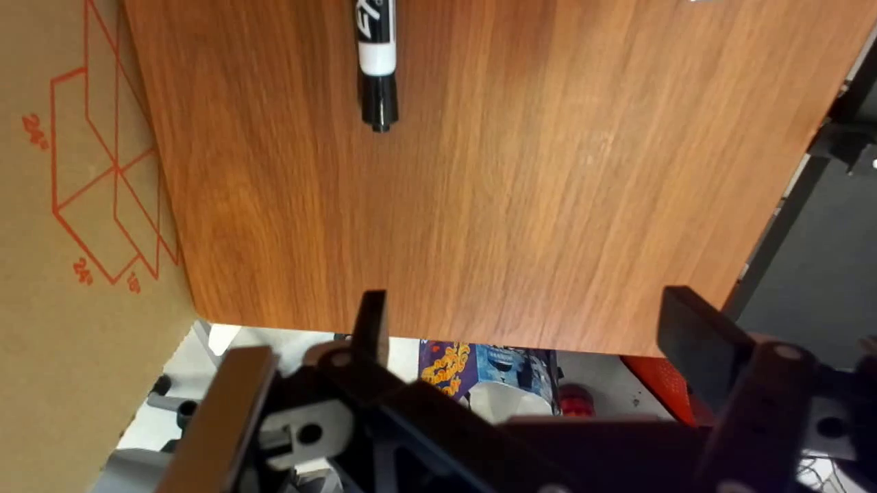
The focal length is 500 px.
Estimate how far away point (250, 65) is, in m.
0.242
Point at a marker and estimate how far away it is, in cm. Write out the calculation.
Position in the image: (379, 76)
Edge pixels: (360, 66), (395, 65)
Size in the image = √((395 − 360)² + (66 − 65)²) = 35 px
Real size ≈ 1.6 cm
Distance from the camera = focal length × real size ÷ size in the image = 500 × 1.6 ÷ 35 = 22.9 cm
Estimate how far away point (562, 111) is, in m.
0.250
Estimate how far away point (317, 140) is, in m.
0.264
